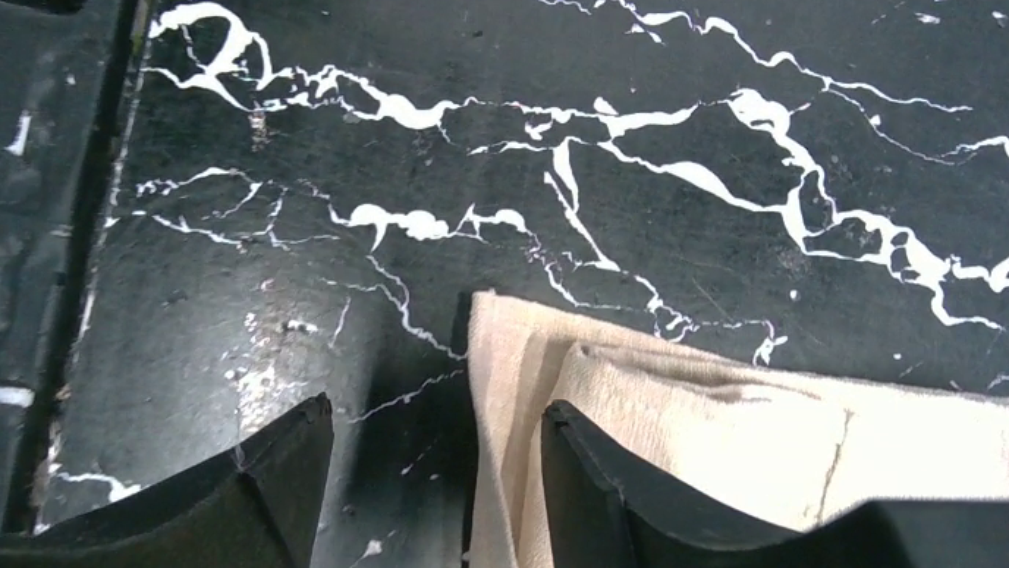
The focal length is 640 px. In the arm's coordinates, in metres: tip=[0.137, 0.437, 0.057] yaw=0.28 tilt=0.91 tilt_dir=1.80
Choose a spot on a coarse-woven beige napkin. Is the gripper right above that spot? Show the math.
Coarse-woven beige napkin: pixel (794, 443)
Where the gripper would land: (427, 400)
Gap right in the image ~ 0.107 m
Gap up in the image ~ -0.013 m
Image right, in the arm's axes = (cos(yaw), sin(yaw)) = (cos(0.28), sin(0.28)) = (0.961, 0.276)
Image up, in the arm's axes = (-sin(yaw), cos(yaw)) = (-0.276, 0.961)
Move = gap right * image right + gap up * image up = 0.107 * (0.961, 0.276) + (-0.013) * (-0.276, 0.961) = (0.106, 0.017) m
Target = tip + move = (0.137, 0.437) + (0.106, 0.017) = (0.243, 0.454) m
Length of the move = sqrt(0.106**2 + 0.017**2) = 0.107 m
Lined up (within 0.02 m)? 0.107 >= 0.02, so no
